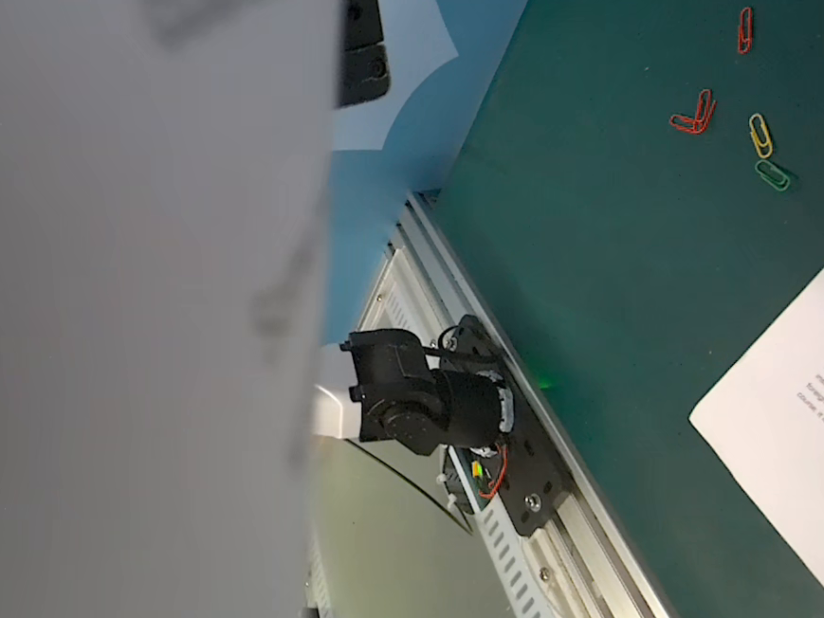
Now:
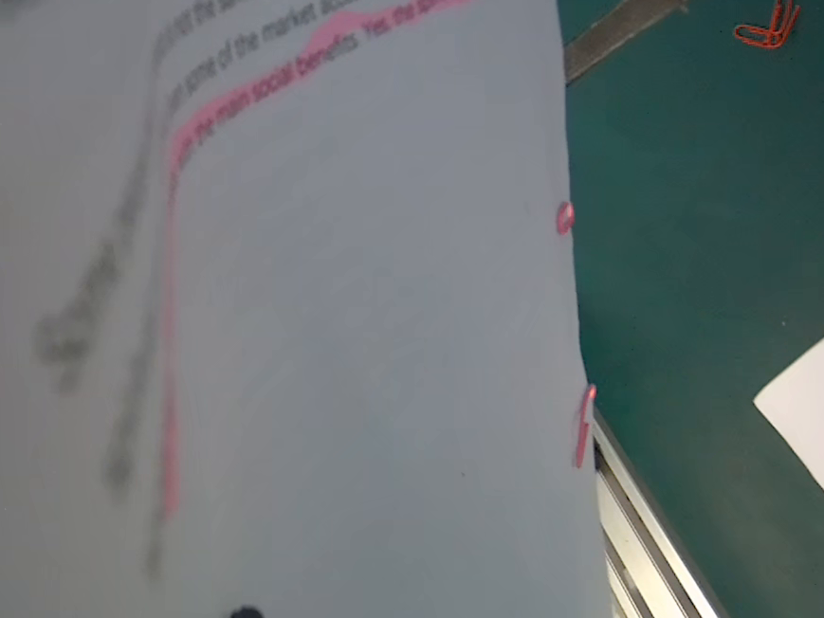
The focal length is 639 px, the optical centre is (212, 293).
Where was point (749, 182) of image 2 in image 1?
[682, 239]
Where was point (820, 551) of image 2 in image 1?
[741, 541]
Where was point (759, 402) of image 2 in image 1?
[692, 418]
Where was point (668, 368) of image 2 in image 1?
[623, 397]
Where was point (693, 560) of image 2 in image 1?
[646, 564]
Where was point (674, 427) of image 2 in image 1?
[629, 448]
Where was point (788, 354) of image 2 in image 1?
[713, 376]
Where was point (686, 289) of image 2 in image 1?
[637, 329]
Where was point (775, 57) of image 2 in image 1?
[698, 140]
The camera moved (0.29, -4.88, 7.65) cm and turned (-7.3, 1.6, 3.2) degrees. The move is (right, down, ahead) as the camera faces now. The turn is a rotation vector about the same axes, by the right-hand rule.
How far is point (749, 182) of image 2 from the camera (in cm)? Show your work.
Same point in image 1: (682, 239)
Lens distortion: small, but non-square pixels can throw off triangulation
Depth by eye ≈ 35.3 cm
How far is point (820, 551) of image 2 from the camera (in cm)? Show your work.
Same point in image 1: (741, 541)
Lens distortion: small, but non-square pixels can throw off triangulation
Depth by eye ≈ 30.9 cm
